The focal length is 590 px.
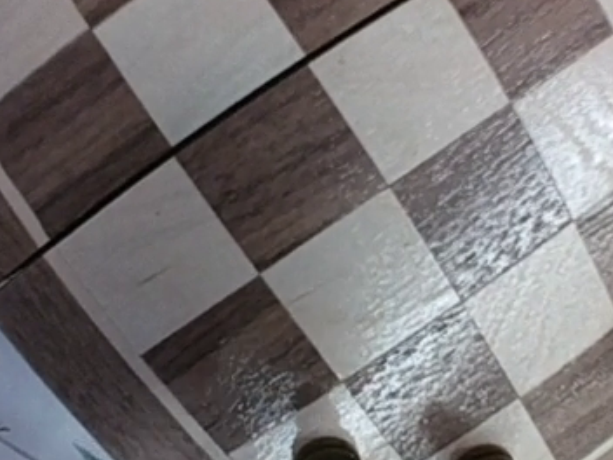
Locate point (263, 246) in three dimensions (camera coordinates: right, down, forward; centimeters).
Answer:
(-0.8, 0.3, 11.5)

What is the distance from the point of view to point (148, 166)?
11.0 cm

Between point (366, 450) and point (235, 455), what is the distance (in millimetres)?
29

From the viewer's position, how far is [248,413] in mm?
123

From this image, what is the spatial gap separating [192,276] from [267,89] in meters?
0.039

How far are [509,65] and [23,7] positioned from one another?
0.097 m

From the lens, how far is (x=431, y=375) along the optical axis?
0.408ft

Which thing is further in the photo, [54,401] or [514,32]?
[54,401]

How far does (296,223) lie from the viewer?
0.115 metres

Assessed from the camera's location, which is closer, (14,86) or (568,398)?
(14,86)

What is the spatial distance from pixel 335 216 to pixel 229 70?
35 millimetres

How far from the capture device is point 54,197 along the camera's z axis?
110mm

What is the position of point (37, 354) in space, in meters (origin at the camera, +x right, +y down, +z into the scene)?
(-0.057, 0.026, 0.116)

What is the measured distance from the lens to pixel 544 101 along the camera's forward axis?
0.373 feet

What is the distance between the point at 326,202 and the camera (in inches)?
4.51

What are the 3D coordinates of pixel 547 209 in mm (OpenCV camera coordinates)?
(51, -4, 119)

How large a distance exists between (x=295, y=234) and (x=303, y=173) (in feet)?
0.039

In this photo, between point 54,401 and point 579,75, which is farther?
point 54,401

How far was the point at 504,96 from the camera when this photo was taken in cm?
11.3

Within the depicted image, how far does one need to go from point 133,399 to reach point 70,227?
0.039m

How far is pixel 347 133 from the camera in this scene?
11.2cm
